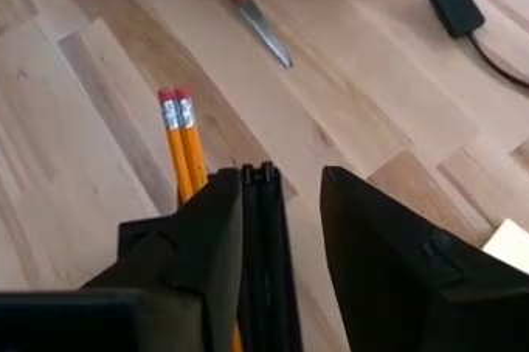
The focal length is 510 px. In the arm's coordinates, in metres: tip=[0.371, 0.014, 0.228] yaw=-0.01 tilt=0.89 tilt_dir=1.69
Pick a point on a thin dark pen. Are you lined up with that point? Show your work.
Thin dark pen: at (261, 227)
Going straight down, the gripper lands at: (311, 318)
Gap right in the image ≈ -0.021 m
Gap up in the image ≈ 0.033 m
Image right, in the arm's axes = (cos(yaw), sin(yaw)) = (cos(-0.01), sin(-0.01)) = (1.000, -0.010)
Image up, in the arm's axes = (-sin(yaw), cos(yaw)) = (0.010, 1.000)
Move = gap right × image right + gap up × image up = -0.021 × (1.000, -0.010) + 0.033 × (0.010, 1.000) = (-0.021, 0.033) m
Goal = tip + move = (0.371, 0.014) + (-0.021, 0.033) = (0.350, 0.047) m
Length of the move = √((-0.021)² + 0.033²) = 0.039 m
Lined up (within 0.02 m)? 0.039 ≥ 0.02, so no
